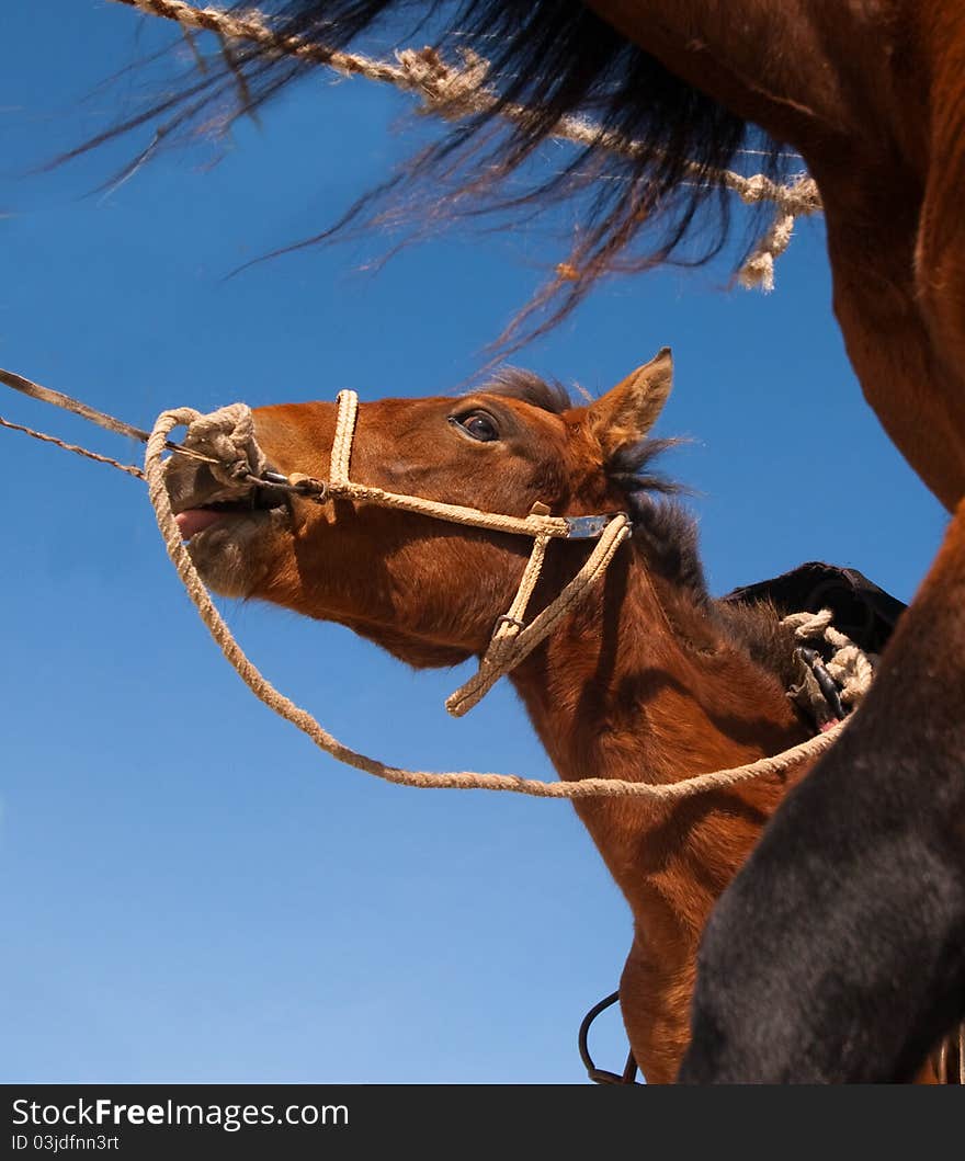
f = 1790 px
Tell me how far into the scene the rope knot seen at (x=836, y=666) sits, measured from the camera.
That's 87.4 in.
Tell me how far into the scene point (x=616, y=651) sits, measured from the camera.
That's 86.4 in.
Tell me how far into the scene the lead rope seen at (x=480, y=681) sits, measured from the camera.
That's 85.3 in.
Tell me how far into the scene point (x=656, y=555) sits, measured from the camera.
That's 90.7 in.
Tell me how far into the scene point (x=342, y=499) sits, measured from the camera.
That's 83.3 in.
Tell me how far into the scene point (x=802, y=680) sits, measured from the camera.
That's 89.7 in.
